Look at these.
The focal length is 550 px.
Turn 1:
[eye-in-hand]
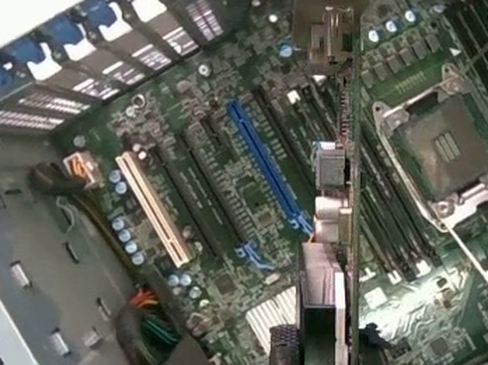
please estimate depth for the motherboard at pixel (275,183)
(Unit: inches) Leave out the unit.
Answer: 14.7
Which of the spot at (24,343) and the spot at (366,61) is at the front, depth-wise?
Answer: spot at (24,343)
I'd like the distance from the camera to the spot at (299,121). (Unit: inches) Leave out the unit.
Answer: 14.9
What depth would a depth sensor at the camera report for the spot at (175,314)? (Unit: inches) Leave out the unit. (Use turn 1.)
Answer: 14.9
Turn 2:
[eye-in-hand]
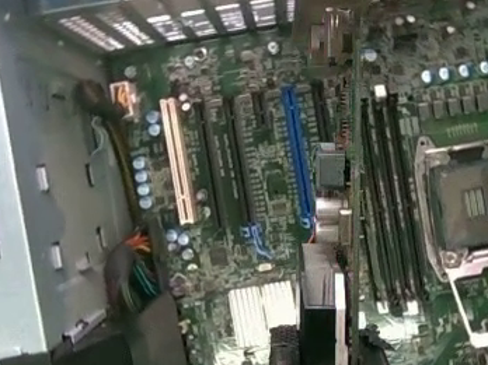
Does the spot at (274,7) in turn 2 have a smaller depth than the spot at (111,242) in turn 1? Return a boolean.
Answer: True
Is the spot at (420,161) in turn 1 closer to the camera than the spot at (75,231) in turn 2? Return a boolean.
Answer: False
